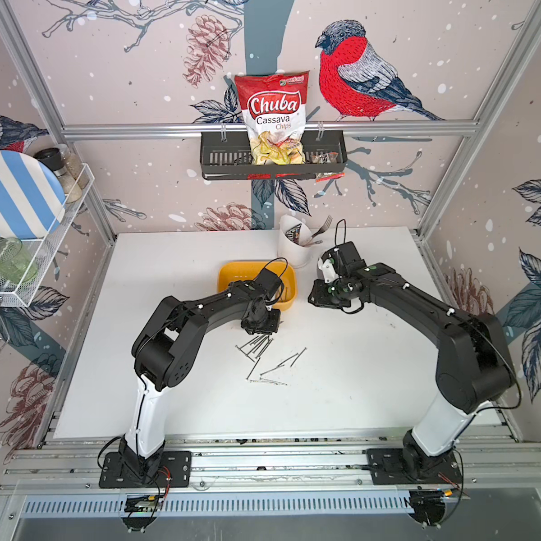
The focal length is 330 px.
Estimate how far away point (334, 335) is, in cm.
97.3
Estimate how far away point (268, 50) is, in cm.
83.4
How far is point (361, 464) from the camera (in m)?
0.782
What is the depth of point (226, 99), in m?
0.926
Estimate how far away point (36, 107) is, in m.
0.870
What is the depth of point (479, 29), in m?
0.784
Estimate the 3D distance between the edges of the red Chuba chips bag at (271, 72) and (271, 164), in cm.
21.7
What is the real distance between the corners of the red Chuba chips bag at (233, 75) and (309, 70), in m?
0.185
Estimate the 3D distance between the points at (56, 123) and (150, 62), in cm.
31.8
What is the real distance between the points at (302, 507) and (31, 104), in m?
1.172
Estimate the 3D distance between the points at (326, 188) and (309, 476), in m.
0.870
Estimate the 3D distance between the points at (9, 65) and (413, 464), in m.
1.259
